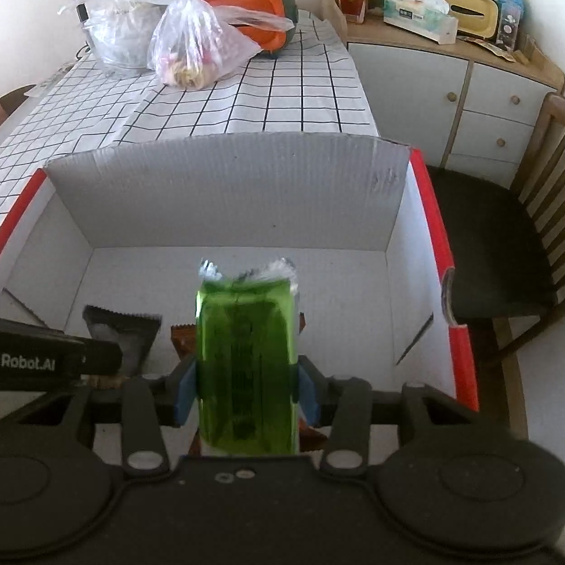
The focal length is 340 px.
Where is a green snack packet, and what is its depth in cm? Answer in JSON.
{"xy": [247, 361], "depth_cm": 12.7}
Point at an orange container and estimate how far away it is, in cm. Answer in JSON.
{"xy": [253, 2], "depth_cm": 40.7}
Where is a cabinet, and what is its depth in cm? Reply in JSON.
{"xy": [457, 94], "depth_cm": 56.4}
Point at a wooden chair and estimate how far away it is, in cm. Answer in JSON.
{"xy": [526, 229], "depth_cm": 62.9}
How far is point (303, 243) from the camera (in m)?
0.267
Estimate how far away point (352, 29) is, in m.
0.545
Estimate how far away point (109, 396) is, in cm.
8.5
